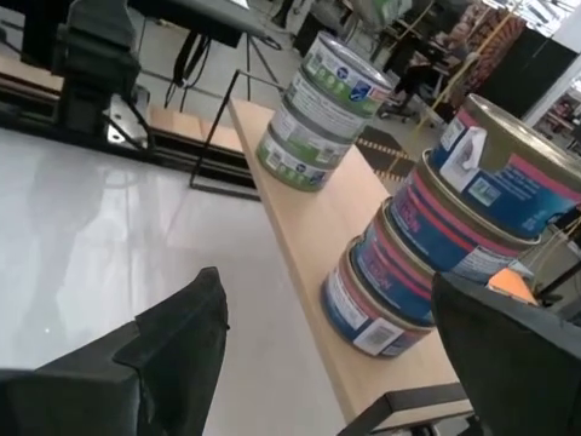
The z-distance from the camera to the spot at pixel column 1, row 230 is thirty-seven centimetres.
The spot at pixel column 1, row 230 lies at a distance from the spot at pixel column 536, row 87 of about five hundred twenty-six centimetres.
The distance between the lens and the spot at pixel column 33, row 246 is thirty-eight centimetres.
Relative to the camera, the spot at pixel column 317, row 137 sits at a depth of thirty-six centimetres.
